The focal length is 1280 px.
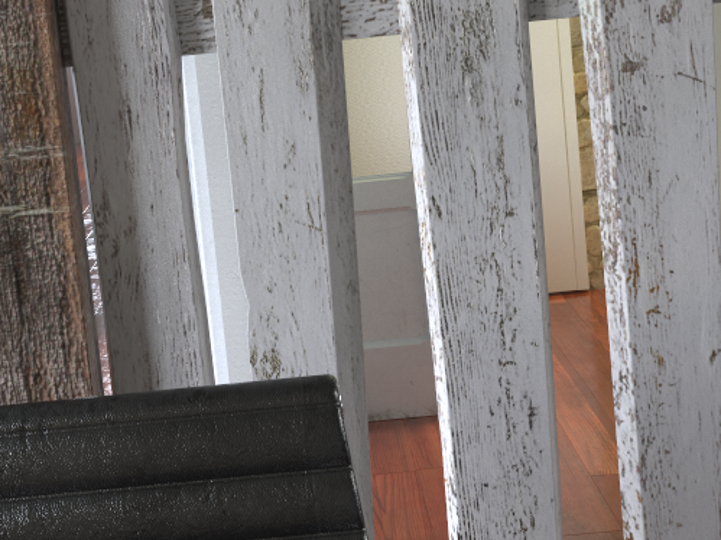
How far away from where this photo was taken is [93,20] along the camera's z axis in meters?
1.29

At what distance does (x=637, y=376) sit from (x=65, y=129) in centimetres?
66

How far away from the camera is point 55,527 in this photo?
1.05 metres

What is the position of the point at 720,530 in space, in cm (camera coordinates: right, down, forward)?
(39, 28, 146)

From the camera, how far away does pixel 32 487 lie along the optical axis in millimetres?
1049

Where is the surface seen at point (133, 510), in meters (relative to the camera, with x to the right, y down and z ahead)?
(-0.18, 0.19, 1.05)

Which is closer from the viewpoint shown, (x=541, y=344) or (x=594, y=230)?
(x=541, y=344)

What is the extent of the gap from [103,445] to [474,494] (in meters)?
0.52

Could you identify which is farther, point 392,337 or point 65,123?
point 392,337

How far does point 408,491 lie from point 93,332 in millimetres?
2107

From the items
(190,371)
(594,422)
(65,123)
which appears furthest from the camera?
(594,422)

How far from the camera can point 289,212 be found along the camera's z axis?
135 centimetres

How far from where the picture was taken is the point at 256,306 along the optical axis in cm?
138

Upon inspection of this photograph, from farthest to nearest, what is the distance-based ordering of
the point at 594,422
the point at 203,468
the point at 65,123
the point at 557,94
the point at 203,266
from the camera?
1. the point at 557,94
2. the point at 594,422
3. the point at 203,266
4. the point at 65,123
5. the point at 203,468

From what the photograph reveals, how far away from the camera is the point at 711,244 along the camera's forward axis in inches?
54.6

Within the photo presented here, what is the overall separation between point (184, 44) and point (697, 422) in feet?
2.24

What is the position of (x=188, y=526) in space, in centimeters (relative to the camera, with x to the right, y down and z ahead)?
(-14, 20, 106)

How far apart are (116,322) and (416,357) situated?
252 cm

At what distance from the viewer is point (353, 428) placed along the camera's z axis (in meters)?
1.42

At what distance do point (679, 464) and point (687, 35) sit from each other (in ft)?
1.52

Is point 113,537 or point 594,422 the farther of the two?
point 594,422

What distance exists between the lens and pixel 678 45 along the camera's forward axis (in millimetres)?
1335

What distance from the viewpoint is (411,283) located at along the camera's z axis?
150 inches
